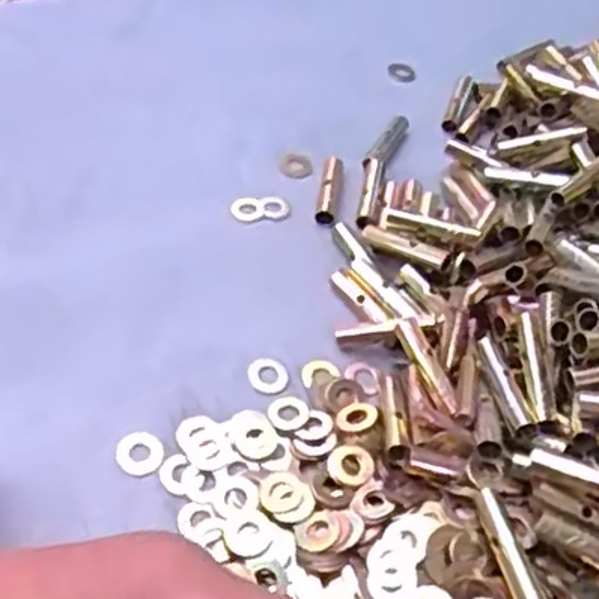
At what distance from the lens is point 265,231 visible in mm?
405

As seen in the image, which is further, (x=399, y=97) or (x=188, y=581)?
(x=399, y=97)

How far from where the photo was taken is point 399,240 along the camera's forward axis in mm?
385

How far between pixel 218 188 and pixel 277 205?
3.1cm

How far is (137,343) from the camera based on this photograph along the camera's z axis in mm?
350

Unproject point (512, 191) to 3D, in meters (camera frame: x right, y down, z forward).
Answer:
(0.105, -0.053, 0.420)

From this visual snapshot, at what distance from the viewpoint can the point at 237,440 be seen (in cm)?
33.0

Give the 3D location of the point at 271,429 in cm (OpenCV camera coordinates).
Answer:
(-1.1, 5.1, 33.5)

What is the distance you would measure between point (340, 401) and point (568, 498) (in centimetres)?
9.8

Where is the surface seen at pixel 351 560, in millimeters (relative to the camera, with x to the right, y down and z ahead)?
(18, 90, 297)

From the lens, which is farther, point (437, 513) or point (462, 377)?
point (462, 377)

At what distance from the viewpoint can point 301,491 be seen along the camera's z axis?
315mm

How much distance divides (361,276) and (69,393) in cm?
13.3

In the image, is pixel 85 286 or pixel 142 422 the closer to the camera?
pixel 142 422

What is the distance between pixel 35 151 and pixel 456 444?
237mm

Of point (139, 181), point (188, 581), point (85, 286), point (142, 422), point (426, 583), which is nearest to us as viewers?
point (188, 581)

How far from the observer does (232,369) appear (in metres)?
0.354

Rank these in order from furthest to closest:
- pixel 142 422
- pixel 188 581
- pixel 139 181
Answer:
pixel 139 181 → pixel 142 422 → pixel 188 581

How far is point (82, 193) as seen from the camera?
39.9 cm

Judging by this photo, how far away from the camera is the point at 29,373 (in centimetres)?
33.6

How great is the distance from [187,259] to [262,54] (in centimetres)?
15.3

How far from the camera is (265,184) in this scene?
1.380ft

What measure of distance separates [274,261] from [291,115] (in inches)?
4.10
